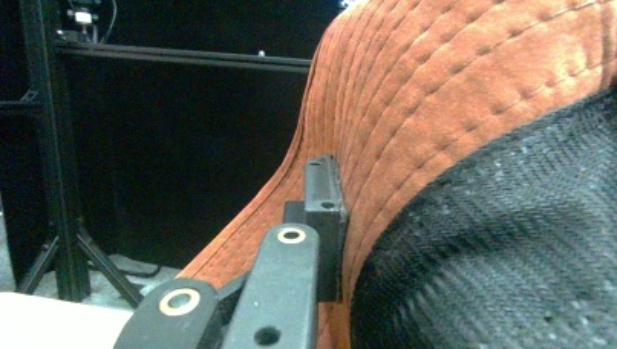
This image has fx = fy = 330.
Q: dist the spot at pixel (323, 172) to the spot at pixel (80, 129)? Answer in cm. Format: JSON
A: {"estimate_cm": 142.8}
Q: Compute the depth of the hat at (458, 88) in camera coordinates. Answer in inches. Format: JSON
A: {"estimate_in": 2.6}
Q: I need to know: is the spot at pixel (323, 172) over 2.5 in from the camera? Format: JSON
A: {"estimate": true}
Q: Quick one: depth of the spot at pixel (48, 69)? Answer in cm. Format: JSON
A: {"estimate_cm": 106.2}
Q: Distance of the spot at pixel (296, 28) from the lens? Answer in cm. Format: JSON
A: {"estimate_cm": 114.1}
